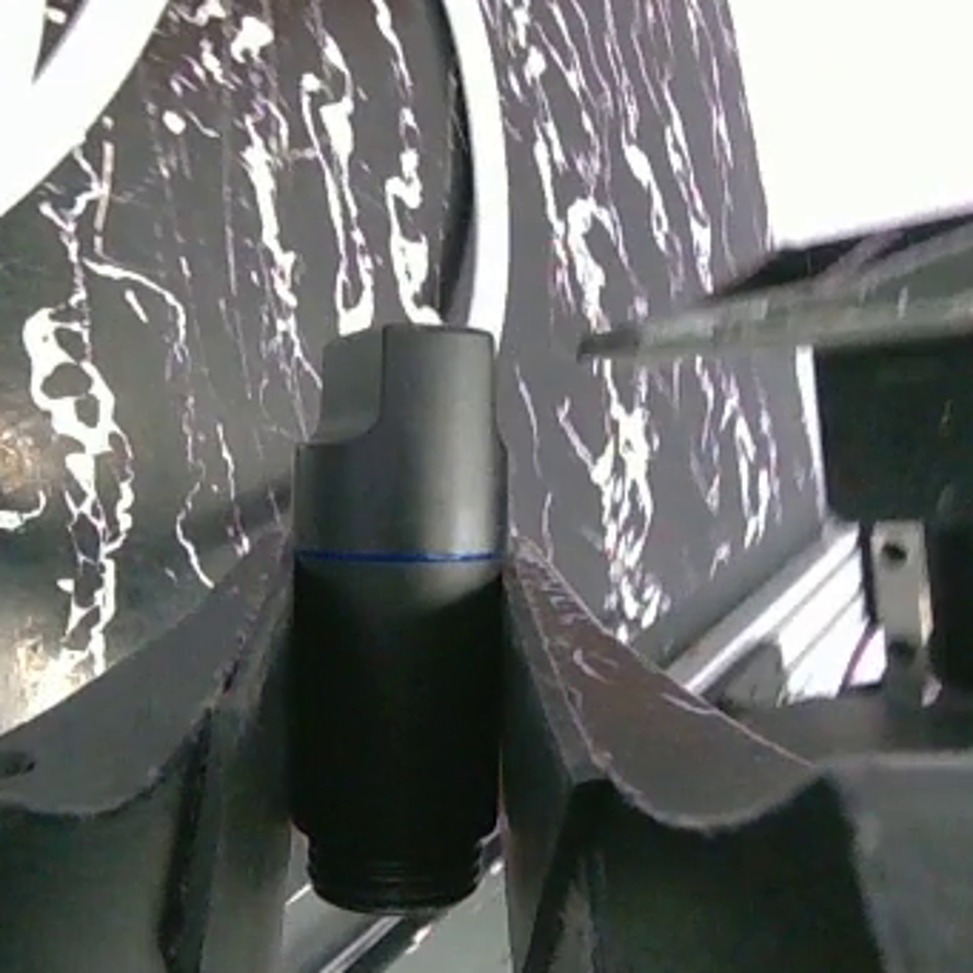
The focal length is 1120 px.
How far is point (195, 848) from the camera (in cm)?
7.0
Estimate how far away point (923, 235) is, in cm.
20.0
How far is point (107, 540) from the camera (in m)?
0.324
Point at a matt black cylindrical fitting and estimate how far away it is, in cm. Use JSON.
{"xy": [400, 469], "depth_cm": 11.8}
